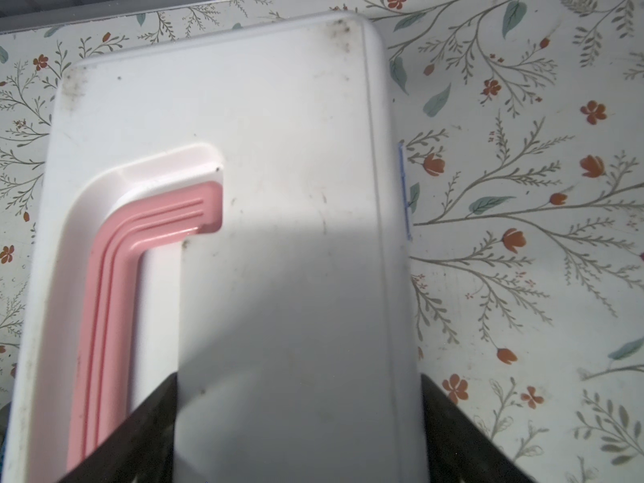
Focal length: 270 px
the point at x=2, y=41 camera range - 271 mm
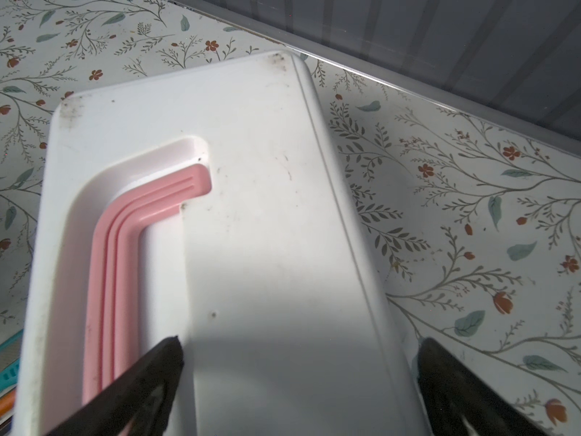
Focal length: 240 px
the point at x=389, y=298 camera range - 208 mm
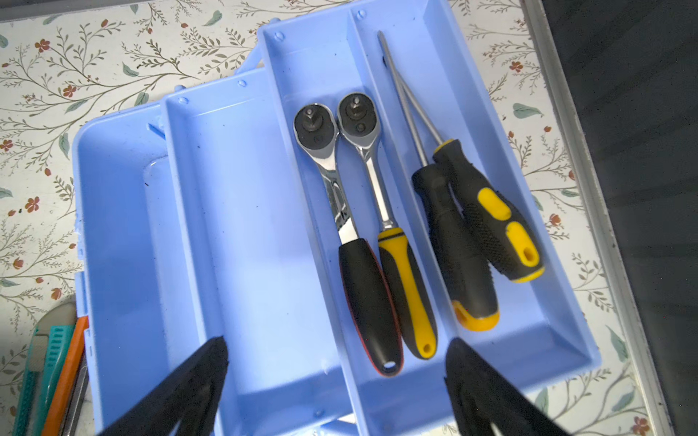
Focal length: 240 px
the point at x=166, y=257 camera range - 256 mm
